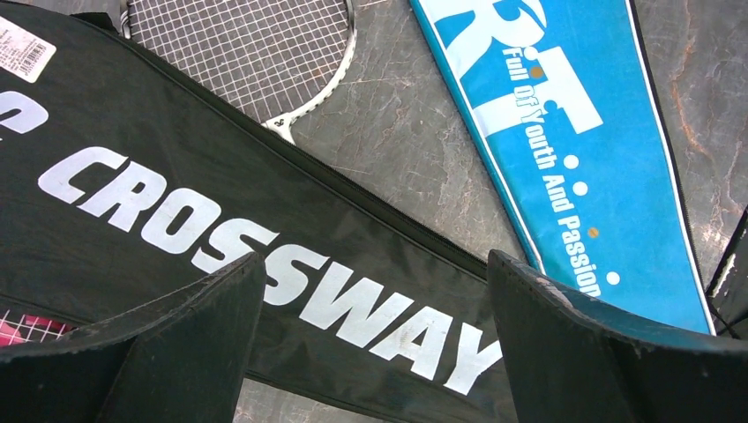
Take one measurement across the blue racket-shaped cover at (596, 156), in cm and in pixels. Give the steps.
True span ≈ 14.7 cm
Edges: (495, 183), (667, 139)
Apparent span = √((667 - 495)² + (183 - 139)²) = 178 px
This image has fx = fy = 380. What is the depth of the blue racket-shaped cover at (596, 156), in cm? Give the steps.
Distance from the camera = focal length × true span / apparent span = 380 × 14.7 / 178 = 31.4 cm
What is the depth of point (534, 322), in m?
0.10
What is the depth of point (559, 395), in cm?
8.9
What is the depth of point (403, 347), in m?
0.27
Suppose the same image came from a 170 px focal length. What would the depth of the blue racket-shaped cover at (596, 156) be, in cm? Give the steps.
Distance from the camera = focal length × true span / apparent span = 170 × 14.7 / 178 = 14.0 cm
